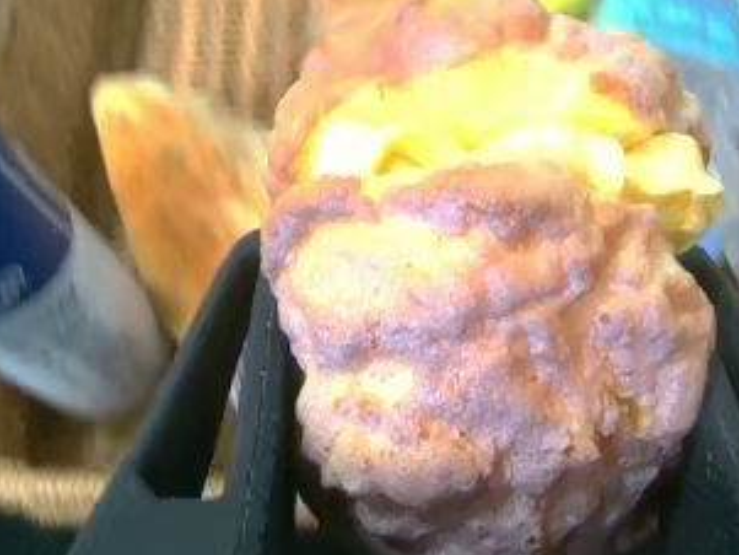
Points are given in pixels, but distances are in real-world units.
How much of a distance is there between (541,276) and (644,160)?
0.03 metres

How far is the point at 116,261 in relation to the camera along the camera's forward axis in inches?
9.82

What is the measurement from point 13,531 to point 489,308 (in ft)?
0.90

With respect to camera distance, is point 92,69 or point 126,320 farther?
point 92,69

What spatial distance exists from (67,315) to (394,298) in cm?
16.7

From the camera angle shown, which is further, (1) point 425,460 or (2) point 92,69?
(2) point 92,69

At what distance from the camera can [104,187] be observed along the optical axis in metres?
0.35

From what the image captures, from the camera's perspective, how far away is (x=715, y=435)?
8.2 cm

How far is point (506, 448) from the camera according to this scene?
0.08 metres

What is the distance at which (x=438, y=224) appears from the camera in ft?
0.27

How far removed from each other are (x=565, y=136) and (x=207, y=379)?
0.164 feet

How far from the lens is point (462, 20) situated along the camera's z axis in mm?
99

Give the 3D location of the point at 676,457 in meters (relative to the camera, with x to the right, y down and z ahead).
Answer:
(0.035, 0.021, 0.089)

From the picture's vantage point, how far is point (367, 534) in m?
0.09

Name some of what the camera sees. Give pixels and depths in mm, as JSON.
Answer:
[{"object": "round brown bun", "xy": [472, 131], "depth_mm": 94}]

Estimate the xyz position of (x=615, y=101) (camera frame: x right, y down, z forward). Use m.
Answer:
(0.030, -0.021, 0.096)

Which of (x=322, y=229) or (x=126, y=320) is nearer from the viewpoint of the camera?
(x=322, y=229)

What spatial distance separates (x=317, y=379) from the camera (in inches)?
3.40
